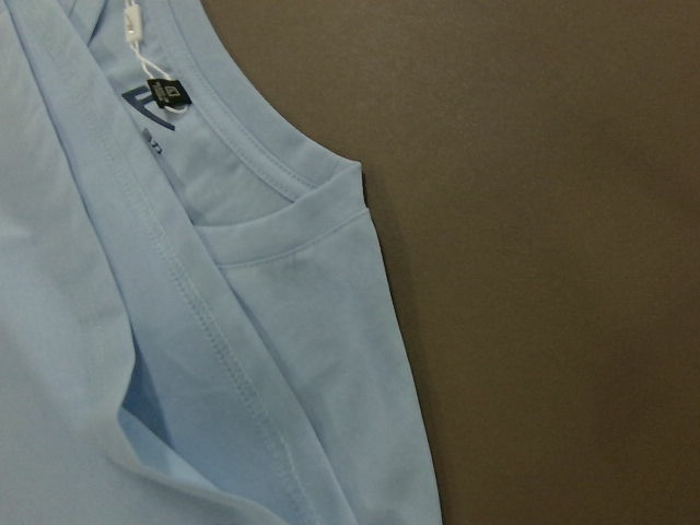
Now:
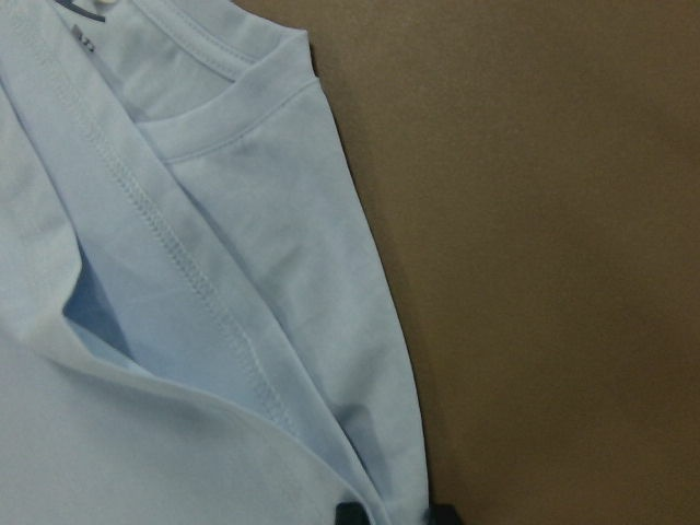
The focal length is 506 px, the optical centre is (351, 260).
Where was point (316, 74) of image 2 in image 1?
[367, 205]
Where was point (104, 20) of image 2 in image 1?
[173, 128]
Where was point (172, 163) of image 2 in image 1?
[226, 268]
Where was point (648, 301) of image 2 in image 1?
[664, 456]
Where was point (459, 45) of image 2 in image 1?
[501, 192]
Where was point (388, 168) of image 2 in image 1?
[428, 299]
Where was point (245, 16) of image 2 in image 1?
[304, 141]
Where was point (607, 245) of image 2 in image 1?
[629, 398]
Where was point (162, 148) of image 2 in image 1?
[218, 253]
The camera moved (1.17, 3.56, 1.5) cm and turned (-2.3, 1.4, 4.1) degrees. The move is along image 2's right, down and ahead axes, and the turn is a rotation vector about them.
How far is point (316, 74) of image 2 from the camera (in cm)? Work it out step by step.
Same point in image 1: (367, 205)
Lens distortion: small
Corrected for the turn = (367, 205) rotated by (2.3, -1.4, -4.1) degrees = (350, 184)
Disparity in y = 184 - 74 = 110 px
Pixels from centre = 184 - 260 = -76 px
Depth = (focal length * move down - pixels from centre * move ahead) / disparity = (506 * 3.56 - (-76) * 1.5) / 110 = (1801.36 - (-114)) / 110 = 1915.36 / 110 = 17.4 cm
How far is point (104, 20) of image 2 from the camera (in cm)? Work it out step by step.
Same point in image 1: (173, 128)
Lens distortion: small
Corrected for the turn = (173, 128) rotated by (2.3, -1.4, -4.1) degrees = (147, 119)
Disparity in y = 119 - 20 = 99 px
Pixels from centre = 119 - 260 = -141 px
Depth = (focal length * move down - pixels from centre * move ahead) / disparity = (506 * 3.56 - (-141) * 1.5) / 99 = (1801.36 - (-211.5)) / 99 = 2012.86 / 99 = 20.3 cm
